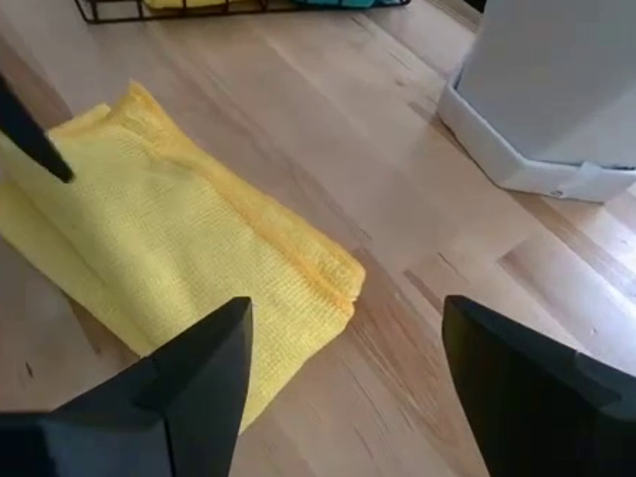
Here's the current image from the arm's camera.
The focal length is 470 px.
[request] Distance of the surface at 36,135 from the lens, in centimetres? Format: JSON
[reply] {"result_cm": 12.9}
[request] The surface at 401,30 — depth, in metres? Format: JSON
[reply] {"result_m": 0.342}
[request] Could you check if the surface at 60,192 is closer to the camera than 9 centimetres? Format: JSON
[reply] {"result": false}
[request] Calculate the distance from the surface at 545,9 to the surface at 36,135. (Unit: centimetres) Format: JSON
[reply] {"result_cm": 20.7}
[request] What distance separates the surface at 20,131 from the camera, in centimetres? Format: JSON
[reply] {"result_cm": 12.6}
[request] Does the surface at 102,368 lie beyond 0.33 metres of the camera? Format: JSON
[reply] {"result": false}
